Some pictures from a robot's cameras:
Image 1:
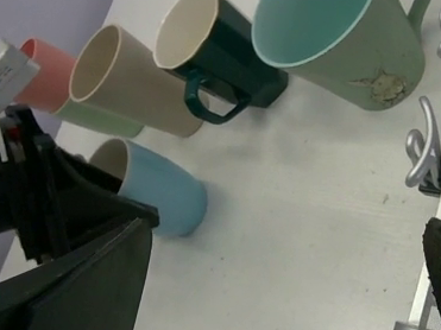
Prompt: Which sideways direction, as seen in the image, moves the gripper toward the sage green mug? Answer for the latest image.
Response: right

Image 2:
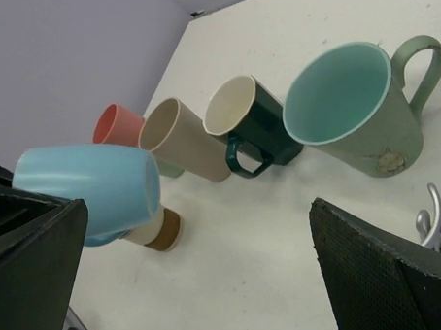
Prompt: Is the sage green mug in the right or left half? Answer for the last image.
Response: right

